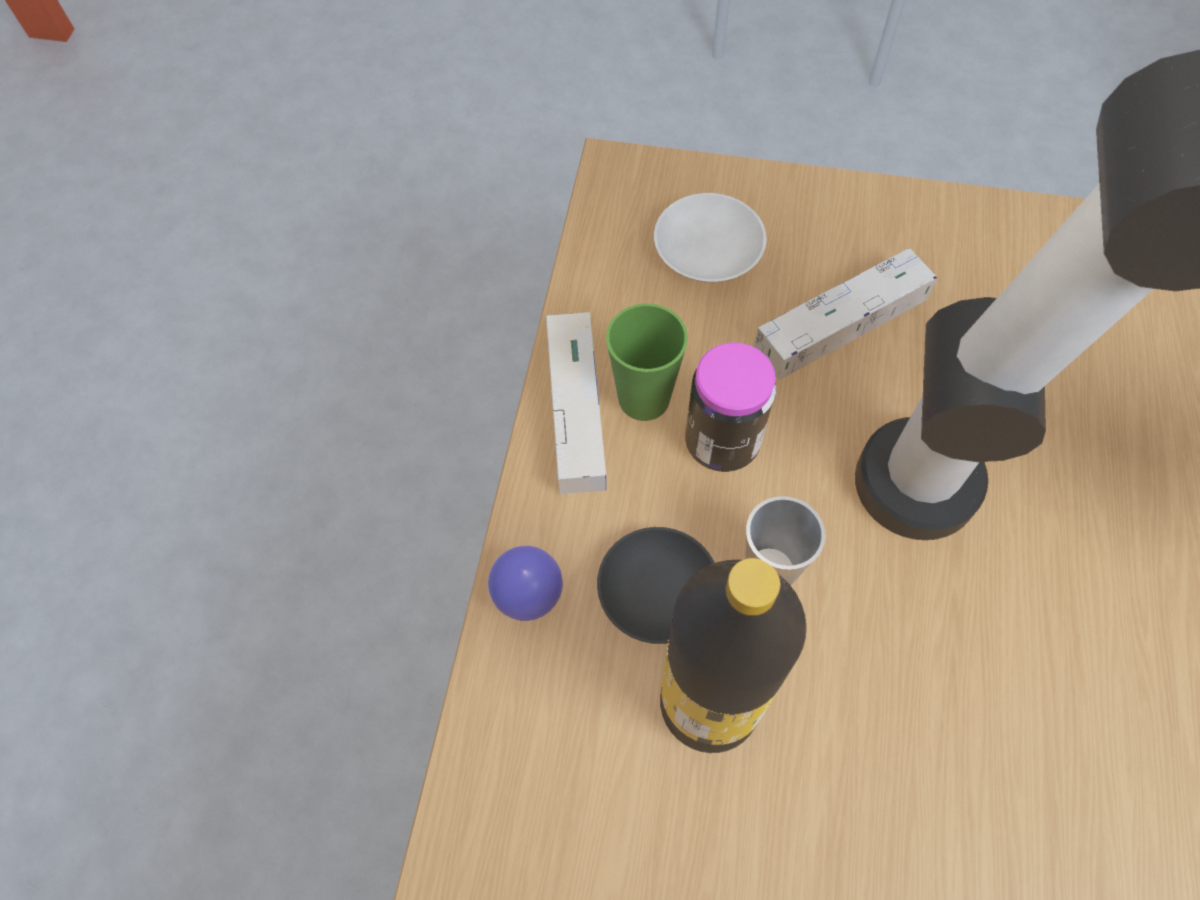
**What depth would a depth sensor at the camera report for the box @ (844, 312)?
1. 67 inches
2. 39 inches
3. 115 inches**
2.

**Tell me the distance from the camera to the cup @ (646, 348).
1. 10 inches
2. 38 inches
3. 16 inches
4. 25 inches**
2.

**Is it the bowl @ (710, 237) or the bottle @ (729, 652) that's farther from the camera?
1. the bottle
2. the bowl**
2.

**Please tell me the depth of the point at (745, 232) as seen from the camera.
1. 65 inches
2. 42 inches**
2.

